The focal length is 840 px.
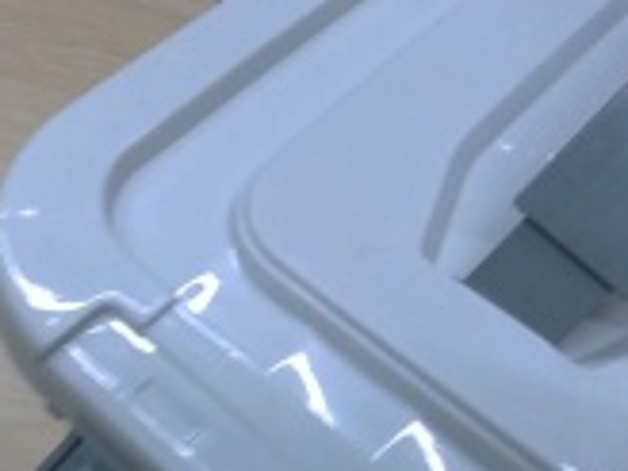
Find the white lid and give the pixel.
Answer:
[518, 204]

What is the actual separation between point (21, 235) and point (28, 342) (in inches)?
0.74

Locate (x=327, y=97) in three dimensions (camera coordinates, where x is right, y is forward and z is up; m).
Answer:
(0.002, 0.171, 0.027)

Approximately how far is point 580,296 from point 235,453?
6.1 centimetres

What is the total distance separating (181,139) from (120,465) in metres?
0.064

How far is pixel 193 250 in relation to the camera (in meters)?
0.143

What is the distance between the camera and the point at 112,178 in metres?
0.145

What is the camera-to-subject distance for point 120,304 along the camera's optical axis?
0.426 ft

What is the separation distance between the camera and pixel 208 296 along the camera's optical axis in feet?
0.450

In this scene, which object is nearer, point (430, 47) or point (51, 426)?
point (430, 47)

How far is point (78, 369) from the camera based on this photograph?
0.123m

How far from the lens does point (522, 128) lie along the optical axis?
0.176 meters

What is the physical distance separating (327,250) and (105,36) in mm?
266

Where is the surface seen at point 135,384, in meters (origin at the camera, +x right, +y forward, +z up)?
(-0.027, 0.123, -0.023)

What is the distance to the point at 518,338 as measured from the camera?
5.49 inches

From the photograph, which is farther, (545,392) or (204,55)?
(204,55)

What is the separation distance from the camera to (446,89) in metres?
0.176

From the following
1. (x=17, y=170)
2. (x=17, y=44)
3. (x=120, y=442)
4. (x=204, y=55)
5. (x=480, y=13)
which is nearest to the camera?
(x=120, y=442)
